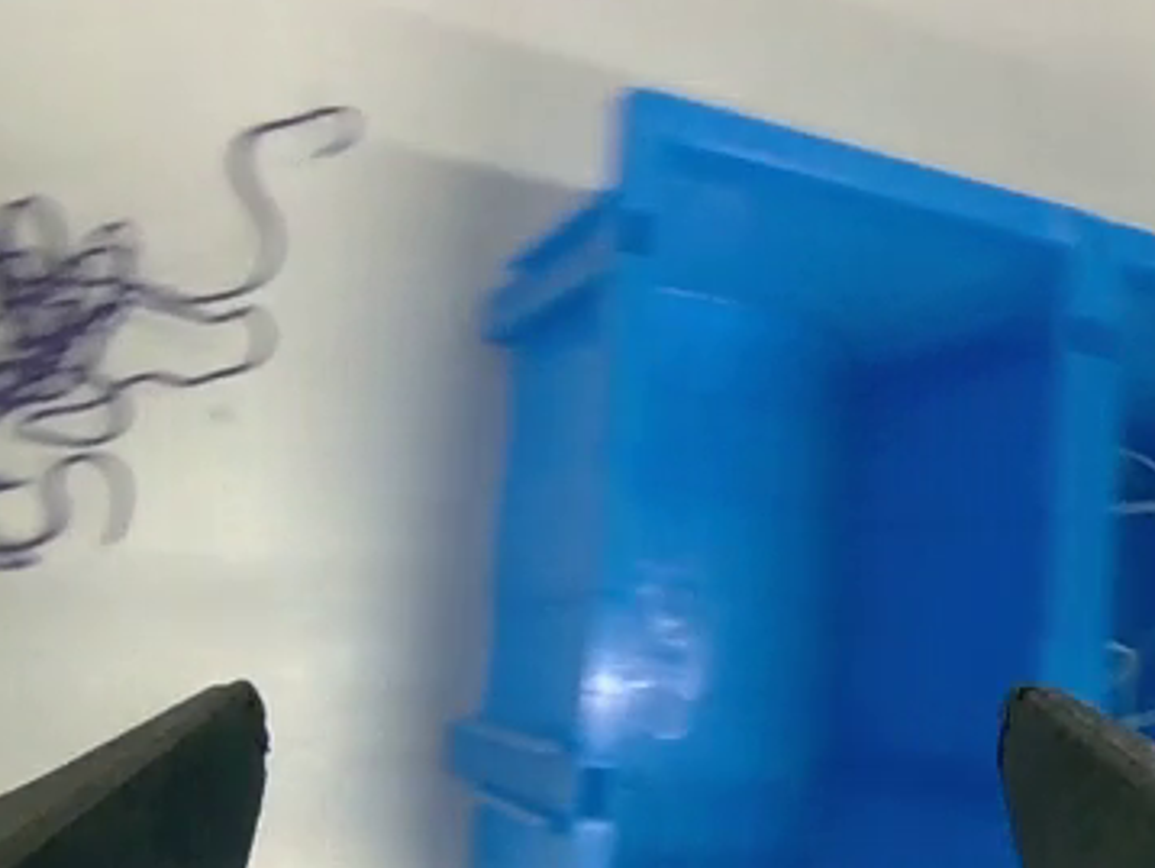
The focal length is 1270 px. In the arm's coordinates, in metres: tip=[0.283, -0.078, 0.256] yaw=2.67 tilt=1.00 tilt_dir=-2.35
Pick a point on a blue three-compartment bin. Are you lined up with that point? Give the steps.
Blue three-compartment bin: pixel (882, 440)
Going straight down, the gripper lands at: (281, 656)
Offset right in the image: about 0.198 m
Offset up in the image: about 0.073 m
Image right, in the arm's axes = (cos(yaw), sin(yaw)) = (cos(2.67), sin(2.67)) = (-0.891, 0.454)
Image up, in the arm's axes = (-sin(yaw), cos(yaw)) = (-0.454, -0.891)
Move = offset right * image right + offset up * image up = 0.198 * (-0.891, 0.454) + 0.073 * (-0.454, -0.891) = (-0.210, 0.025) m
Target = tip + move = (0.283, -0.078) + (-0.210, 0.025) = (0.073, -0.053) m
Distance to move = sqrt((-0.210)^2 + 0.025^2) = 0.211 m
Lined up (within 0.02 m)? 0.211 >= 0.02, so no
